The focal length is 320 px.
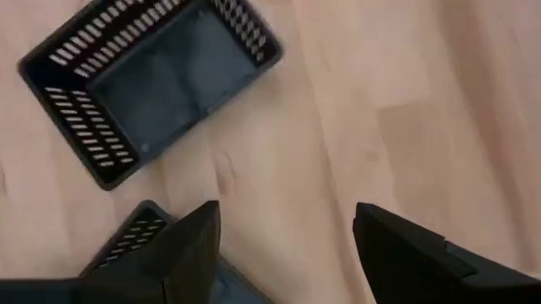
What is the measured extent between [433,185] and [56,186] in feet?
1.039

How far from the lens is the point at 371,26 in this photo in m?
0.262

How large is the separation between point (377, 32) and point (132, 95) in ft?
0.693

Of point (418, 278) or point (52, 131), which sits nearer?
point (418, 278)

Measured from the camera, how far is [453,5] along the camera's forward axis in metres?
0.262

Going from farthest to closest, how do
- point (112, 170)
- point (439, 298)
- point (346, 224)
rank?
point (346, 224) → point (112, 170) → point (439, 298)

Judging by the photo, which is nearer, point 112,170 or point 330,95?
point 112,170

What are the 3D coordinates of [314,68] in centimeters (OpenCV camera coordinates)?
(3.6, -6.8, 26.2)

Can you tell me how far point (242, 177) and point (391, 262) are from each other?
18.7 centimetres

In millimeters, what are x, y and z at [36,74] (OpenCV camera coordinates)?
(-168, -56, 220)

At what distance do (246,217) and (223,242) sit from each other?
1.09 inches

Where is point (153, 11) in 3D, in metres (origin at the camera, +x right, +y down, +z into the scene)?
(-0.093, -0.112, 0.249)

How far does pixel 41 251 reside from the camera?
0.262 metres

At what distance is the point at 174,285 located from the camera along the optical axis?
0.062 metres

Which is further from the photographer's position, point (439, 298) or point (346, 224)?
point (346, 224)

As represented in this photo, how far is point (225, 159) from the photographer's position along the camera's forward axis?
262 millimetres

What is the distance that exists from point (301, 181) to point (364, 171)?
5.1cm

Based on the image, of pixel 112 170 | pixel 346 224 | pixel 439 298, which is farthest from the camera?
pixel 346 224

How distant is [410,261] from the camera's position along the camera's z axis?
0.074m

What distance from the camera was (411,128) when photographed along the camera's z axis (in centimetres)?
25.9

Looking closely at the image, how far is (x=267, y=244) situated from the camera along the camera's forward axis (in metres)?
0.259

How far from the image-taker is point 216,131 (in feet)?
0.862
